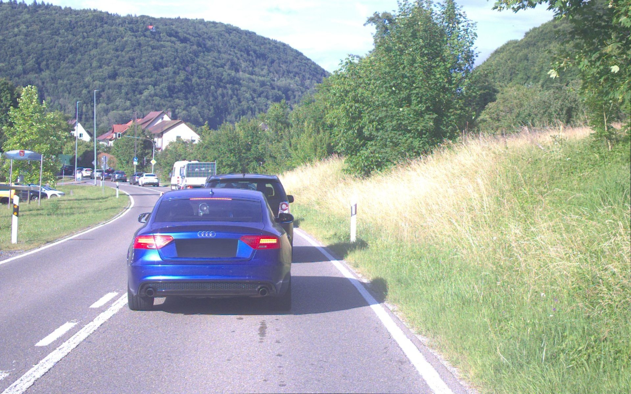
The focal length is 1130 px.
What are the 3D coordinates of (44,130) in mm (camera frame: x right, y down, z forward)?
(-18000, -4185, 75282)

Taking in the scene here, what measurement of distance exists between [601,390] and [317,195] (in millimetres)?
42920

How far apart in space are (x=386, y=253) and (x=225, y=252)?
7.96m

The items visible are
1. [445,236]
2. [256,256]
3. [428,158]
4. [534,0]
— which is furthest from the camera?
[428,158]

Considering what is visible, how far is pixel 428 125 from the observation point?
45.6 meters

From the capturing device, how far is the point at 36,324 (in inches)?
451

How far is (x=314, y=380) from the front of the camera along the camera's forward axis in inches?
331

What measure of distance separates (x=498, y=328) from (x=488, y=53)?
121ft

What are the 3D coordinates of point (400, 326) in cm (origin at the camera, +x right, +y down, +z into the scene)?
(90, 138, 1171)

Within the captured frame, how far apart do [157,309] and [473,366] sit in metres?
4.36

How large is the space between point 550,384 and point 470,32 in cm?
4074

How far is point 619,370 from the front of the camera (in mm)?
7672

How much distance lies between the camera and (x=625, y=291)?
33.3 feet

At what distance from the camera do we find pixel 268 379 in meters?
8.58

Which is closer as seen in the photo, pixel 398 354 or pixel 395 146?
pixel 398 354

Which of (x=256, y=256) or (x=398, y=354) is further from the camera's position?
(x=256, y=256)

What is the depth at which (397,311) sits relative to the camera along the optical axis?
13.2 metres

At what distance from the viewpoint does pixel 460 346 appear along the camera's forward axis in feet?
31.9

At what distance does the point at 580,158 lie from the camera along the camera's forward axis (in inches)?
1052

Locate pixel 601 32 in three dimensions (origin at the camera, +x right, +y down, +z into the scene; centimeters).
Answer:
(453, -251, 1773)

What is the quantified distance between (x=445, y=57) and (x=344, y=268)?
28270mm

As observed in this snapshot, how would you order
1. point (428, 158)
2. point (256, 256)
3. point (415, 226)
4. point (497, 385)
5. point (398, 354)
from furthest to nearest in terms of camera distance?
point (428, 158) > point (415, 226) > point (256, 256) > point (398, 354) > point (497, 385)

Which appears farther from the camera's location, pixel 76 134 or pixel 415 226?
pixel 76 134
